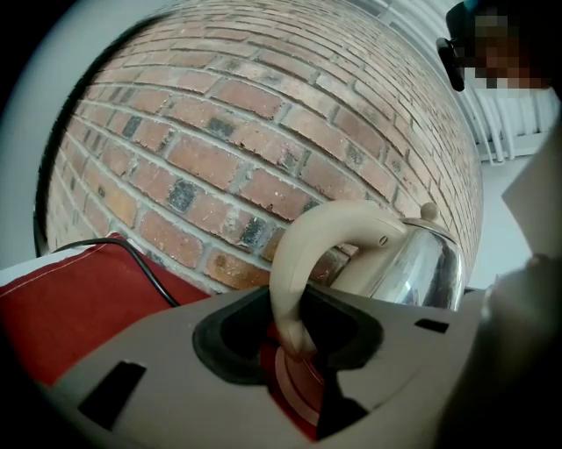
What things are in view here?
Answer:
A shiny metal pot with a curved cream handle, gripper fingers, a brick wall, a dark cable and a red surface
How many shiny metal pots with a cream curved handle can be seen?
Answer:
There is one.
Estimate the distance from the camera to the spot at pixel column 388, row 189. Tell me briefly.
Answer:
Roughly 0.199 m.
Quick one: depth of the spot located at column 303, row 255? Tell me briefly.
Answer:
0.081 m.
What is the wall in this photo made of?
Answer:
The wall is made of reddish-brown bricks with pale mortar.
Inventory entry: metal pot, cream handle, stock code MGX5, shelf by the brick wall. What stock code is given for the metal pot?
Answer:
MGX5
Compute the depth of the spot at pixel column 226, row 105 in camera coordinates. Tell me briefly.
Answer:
Estimated at 0.145 m.
